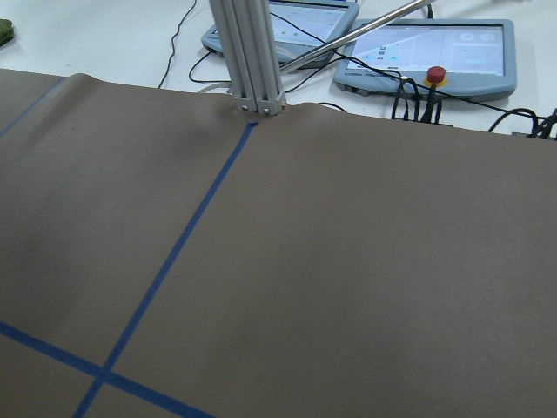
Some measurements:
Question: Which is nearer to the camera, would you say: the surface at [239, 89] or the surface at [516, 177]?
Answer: The surface at [516, 177].

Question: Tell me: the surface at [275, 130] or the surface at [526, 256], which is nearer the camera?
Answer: The surface at [526, 256].

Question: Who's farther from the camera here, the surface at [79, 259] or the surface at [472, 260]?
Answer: The surface at [79, 259].

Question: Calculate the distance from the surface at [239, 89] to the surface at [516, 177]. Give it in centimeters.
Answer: 35.3 cm.

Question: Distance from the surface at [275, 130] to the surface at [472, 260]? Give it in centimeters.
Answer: 29.0 cm.

